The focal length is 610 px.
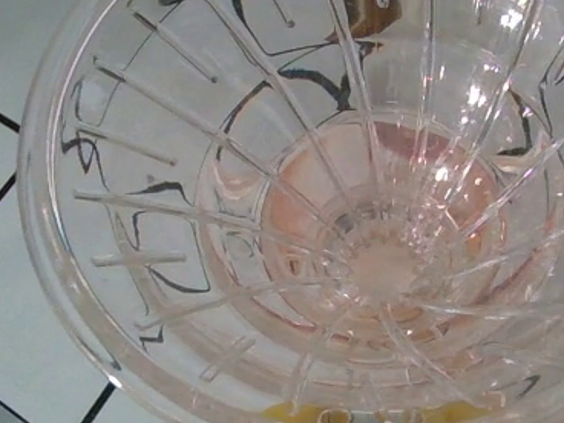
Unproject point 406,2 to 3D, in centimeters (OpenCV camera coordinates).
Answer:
(3.0, -5.0, 14.3)

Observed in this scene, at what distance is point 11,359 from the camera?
0.266 metres

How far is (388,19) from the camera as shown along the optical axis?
14.7 cm

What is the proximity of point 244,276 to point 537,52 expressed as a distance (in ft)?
0.285

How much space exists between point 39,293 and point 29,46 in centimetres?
13.0

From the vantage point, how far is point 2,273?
0.281 m

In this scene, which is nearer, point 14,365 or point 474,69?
point 474,69

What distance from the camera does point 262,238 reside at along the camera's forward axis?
0.156 meters

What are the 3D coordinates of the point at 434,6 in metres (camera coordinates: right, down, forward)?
(0.036, -0.049, 0.142)

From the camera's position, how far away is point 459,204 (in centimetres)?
14.8

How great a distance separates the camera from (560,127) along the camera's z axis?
131 millimetres

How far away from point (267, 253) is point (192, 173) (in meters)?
0.028

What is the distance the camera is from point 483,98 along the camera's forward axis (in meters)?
0.144

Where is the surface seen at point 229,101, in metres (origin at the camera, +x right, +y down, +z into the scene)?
(-0.012, -0.027, 0.151)

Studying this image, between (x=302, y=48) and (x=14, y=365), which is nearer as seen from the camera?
(x=302, y=48)

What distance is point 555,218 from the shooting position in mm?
132

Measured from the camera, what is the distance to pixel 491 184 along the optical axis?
144 mm

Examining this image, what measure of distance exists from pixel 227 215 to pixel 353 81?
47 mm

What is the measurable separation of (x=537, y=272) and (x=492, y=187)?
2.4cm
